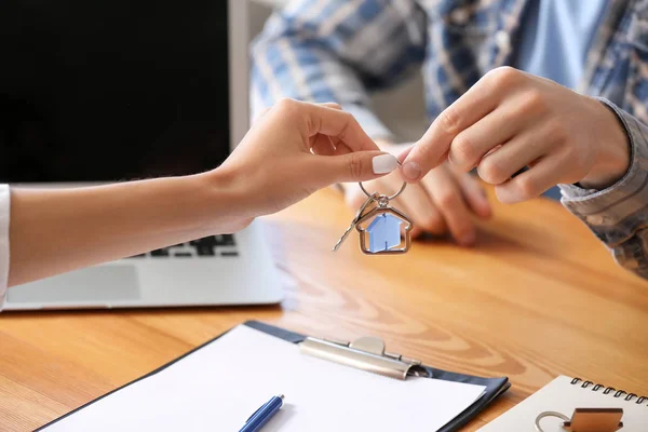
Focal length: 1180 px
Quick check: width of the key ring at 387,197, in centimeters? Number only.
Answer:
3.2
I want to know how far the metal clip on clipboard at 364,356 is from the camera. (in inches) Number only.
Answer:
33.8
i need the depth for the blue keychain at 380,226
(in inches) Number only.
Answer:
35.0
